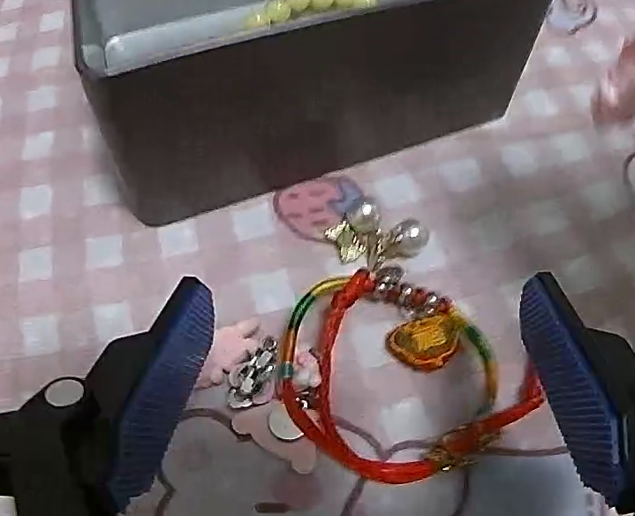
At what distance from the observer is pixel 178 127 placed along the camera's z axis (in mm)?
132

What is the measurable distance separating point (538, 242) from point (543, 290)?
0.073 m

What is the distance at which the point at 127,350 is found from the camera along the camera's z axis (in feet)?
0.302

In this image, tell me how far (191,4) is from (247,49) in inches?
4.12

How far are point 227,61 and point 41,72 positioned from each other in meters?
0.122

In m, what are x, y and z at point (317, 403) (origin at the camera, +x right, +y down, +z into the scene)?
(-0.001, 0.039, 0.143)

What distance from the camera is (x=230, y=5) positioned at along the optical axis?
209 millimetres

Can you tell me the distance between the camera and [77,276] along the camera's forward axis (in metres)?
0.158

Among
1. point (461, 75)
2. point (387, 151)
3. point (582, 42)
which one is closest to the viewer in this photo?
point (461, 75)

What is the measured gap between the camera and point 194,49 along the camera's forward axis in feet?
0.370

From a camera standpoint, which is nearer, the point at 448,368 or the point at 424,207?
the point at 448,368

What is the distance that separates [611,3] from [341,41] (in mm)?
199

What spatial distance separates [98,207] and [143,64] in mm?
72

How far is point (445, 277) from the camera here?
0.163m

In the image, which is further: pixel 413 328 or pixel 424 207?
pixel 424 207

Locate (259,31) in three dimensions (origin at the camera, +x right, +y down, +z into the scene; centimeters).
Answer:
(-1.4, -5.1, 11.6)

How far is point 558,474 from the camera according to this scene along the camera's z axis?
135mm

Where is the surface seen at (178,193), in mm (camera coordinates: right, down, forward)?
(-41, -18, 157)

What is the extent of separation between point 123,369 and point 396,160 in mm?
123

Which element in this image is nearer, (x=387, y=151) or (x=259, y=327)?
(x=259, y=327)

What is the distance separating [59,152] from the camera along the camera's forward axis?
17.7 centimetres

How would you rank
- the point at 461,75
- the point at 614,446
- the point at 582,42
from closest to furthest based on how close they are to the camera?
the point at 614,446 < the point at 461,75 < the point at 582,42

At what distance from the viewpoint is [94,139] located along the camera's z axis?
181 mm
